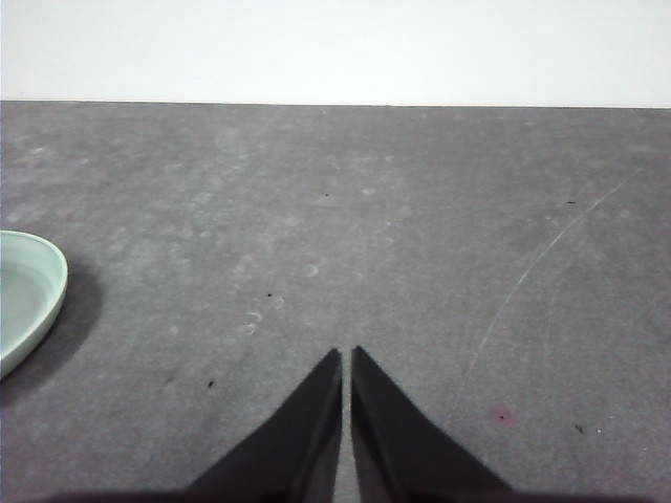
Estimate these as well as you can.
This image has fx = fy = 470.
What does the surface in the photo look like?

It is a flat, dark grey surface with scuffs, scratches and small specks.

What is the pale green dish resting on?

The dark grey surface.

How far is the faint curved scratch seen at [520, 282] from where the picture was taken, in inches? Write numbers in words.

Thirteen inches

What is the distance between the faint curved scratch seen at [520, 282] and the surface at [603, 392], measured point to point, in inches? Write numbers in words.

Four inches

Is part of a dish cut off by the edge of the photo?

Yes, at the left edge.

